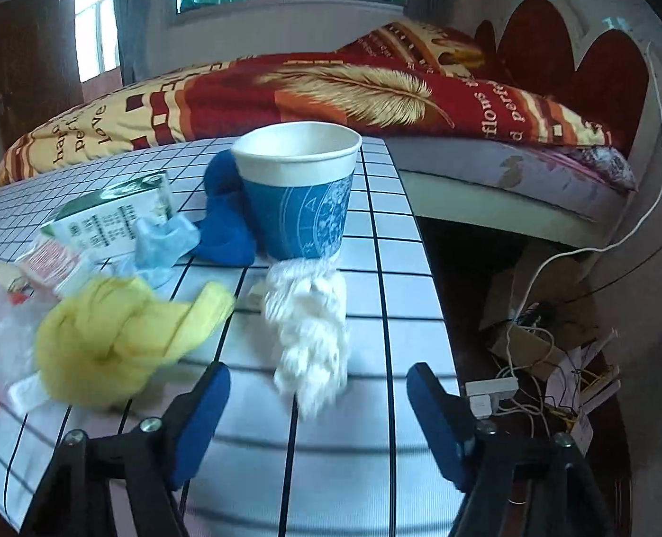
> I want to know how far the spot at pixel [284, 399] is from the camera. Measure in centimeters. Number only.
12.7
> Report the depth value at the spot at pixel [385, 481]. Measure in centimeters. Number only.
9.8
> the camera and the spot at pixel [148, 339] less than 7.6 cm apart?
Nope
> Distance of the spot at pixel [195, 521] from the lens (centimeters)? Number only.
7.7
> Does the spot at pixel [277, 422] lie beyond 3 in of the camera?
Yep
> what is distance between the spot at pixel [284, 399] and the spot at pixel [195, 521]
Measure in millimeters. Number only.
75
